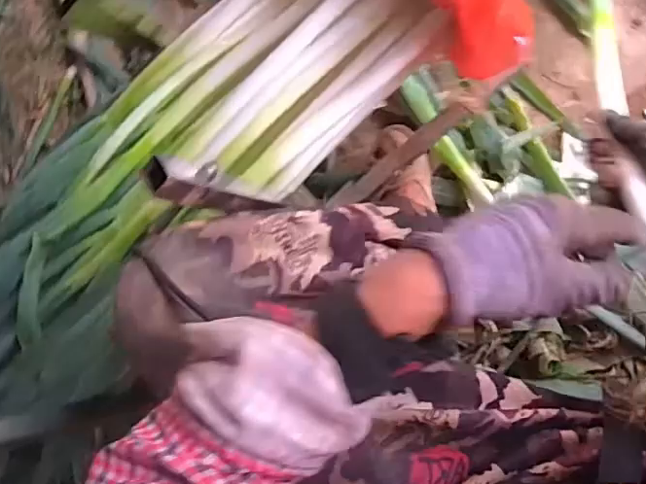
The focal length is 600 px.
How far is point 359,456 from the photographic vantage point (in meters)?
0.399

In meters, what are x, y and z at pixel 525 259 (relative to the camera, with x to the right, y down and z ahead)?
(0.098, 0.009, 0.280)

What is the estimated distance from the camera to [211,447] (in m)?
0.286

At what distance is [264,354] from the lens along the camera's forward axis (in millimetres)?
281

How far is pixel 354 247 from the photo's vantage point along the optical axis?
451mm

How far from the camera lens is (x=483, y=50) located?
1.661ft

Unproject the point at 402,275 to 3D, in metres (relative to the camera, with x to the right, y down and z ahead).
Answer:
(0.037, 0.016, 0.281)

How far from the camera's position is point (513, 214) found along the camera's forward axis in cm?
29.6

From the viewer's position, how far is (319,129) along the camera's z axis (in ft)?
1.927

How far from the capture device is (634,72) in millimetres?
692

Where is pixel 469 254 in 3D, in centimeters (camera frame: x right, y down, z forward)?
(6.9, 0.6, 27.7)

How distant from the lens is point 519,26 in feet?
1.589
